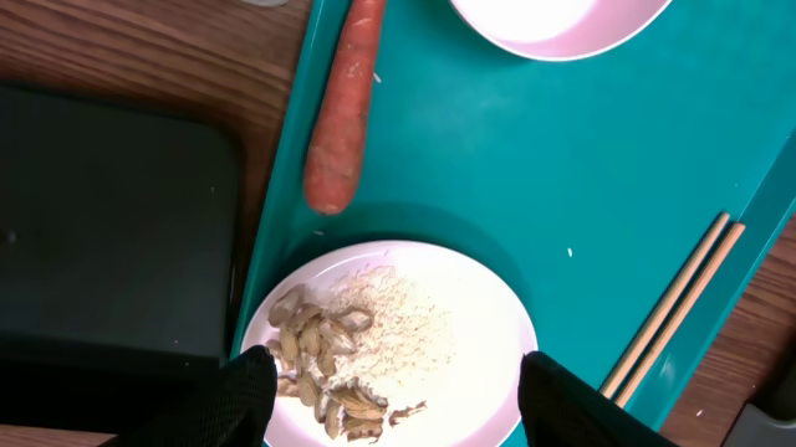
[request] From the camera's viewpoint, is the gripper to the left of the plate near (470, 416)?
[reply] yes
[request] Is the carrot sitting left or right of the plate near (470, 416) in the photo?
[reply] left
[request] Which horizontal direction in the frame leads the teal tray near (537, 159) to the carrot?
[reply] left
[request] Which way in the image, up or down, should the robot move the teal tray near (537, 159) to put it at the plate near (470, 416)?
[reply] down
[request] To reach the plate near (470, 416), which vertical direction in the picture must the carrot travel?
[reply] down
